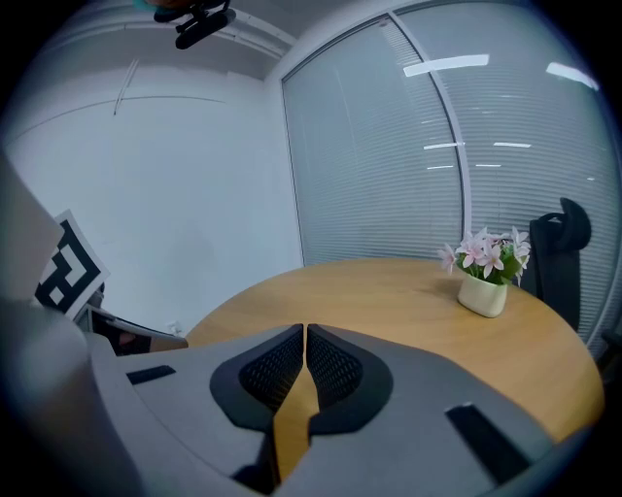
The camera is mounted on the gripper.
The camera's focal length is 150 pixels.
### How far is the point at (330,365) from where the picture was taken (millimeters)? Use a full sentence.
The point at (330,365) lies at roughly 75 millimetres from the camera.

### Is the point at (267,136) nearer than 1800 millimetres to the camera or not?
Yes

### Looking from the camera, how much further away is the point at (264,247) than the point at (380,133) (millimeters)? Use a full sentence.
The front-to-back separation from the point at (380,133) back to the point at (264,247) is 474 millimetres.

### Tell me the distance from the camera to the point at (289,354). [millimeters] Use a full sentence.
The depth of the point at (289,354) is 85 millimetres.

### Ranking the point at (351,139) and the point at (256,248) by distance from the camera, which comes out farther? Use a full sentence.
Of the point at (351,139) and the point at (256,248), the more remote from the camera is the point at (256,248).

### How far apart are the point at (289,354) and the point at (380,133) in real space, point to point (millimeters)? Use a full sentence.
As the crow flies, the point at (289,354) to the point at (380,133) is 915 millimetres.

